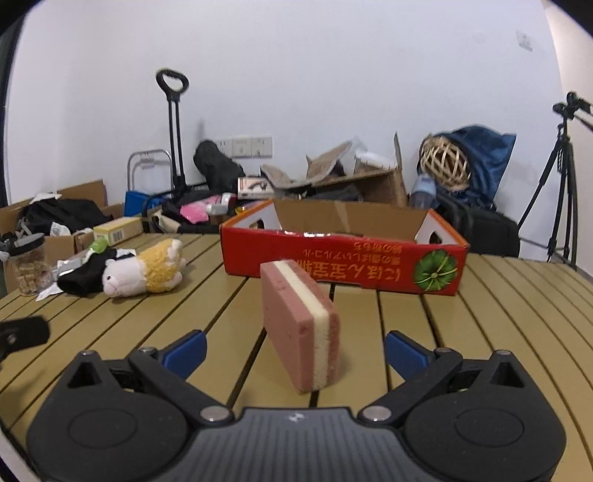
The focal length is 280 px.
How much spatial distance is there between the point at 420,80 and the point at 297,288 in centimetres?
110.1

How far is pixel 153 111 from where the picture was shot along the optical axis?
3.442ft

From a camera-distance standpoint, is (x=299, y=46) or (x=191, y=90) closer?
(x=299, y=46)

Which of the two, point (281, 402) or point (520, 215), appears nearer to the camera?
point (281, 402)

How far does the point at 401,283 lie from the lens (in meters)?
0.34

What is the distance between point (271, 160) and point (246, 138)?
0.475 feet

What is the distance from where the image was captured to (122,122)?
1.08 meters

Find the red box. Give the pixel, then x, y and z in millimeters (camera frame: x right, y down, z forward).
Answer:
(345, 260), at (59, -9, 343)

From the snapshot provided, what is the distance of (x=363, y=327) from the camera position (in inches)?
11.03

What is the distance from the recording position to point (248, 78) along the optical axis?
0.95 m

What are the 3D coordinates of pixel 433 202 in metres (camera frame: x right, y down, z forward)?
(0.348, -0.167, 0.634)

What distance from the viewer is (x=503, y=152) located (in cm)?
69.5

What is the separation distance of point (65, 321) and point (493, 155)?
1175mm

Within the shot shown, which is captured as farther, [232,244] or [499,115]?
[499,115]

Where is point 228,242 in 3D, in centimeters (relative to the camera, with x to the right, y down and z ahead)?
(-9.7, -3.4, 37.3)

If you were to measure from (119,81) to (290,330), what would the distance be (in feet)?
5.32

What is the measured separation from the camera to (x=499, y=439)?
1.50 inches

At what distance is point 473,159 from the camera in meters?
0.74
